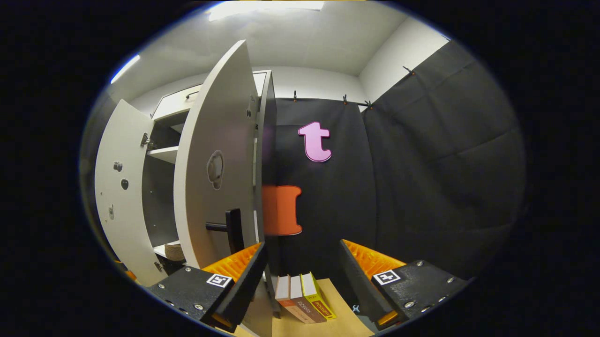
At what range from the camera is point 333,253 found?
27.76 inches

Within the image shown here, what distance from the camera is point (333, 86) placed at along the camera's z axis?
56.88 inches

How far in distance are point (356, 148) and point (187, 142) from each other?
2.782 feet

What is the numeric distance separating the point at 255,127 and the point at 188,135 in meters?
0.308

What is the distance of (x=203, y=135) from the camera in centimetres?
12.9

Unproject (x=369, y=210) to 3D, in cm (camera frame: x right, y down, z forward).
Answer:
(37.3, 24.1, 73.5)

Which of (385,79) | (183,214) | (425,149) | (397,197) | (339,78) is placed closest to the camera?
(183,214)

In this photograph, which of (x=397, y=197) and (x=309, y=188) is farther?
(x=309, y=188)

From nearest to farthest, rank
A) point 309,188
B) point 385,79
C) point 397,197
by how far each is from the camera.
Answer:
point 397,197, point 309,188, point 385,79

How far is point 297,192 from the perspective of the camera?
32.48 inches

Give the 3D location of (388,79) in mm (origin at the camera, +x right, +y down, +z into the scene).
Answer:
(846, -1009, 984)

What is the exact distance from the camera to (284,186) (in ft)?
2.708

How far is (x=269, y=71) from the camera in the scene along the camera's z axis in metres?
0.425

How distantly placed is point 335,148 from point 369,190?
335mm

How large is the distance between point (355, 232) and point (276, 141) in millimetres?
745

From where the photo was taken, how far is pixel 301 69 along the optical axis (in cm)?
150.4

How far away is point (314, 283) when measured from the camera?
386 mm

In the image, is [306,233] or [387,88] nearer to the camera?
[306,233]

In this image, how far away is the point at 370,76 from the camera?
127.2 cm

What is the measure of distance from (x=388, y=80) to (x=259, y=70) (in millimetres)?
1544

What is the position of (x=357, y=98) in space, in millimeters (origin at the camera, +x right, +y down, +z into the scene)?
(638, -938, 1420)

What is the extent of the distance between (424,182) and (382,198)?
11.23 inches

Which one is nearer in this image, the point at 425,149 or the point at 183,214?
the point at 183,214
